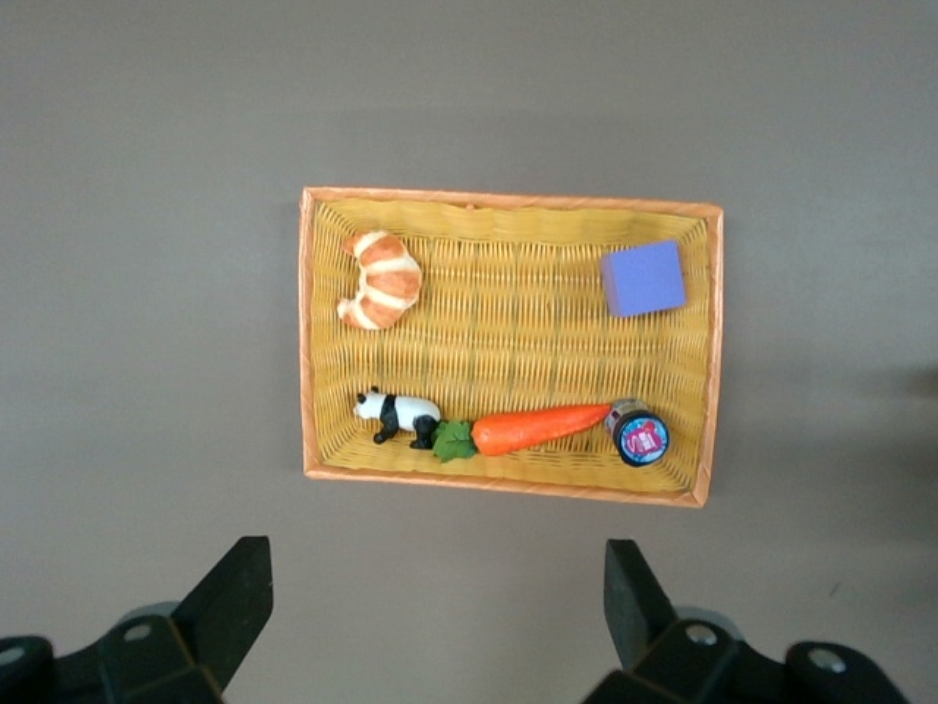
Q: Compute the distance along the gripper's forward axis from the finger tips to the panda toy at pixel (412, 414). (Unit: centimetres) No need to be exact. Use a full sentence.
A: Along the gripper's pointing direction, the panda toy at pixel (412, 414) lies ahead of the fingertips by 42 centimetres.
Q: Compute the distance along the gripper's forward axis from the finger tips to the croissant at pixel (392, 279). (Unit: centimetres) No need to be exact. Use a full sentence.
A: Along the gripper's pointing direction, the croissant at pixel (392, 279) lies ahead of the fingertips by 40 centimetres.
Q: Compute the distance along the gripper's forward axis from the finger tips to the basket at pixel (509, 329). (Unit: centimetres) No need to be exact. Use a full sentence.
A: Along the gripper's pointing direction, the basket at pixel (509, 329) lies ahead of the fingertips by 44 centimetres.
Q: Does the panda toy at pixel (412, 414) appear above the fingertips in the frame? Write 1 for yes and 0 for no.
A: 1.
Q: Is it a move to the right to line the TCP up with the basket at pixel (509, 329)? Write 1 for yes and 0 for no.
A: 1
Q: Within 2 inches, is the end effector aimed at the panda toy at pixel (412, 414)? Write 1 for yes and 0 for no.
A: 0
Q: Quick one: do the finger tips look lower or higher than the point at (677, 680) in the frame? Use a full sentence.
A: The finger tips are higher in the frame.
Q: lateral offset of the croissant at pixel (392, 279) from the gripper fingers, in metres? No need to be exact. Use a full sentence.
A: The side-to-side move that centers the gripper on the croissant at pixel (392, 279) is 0.07 metres left.
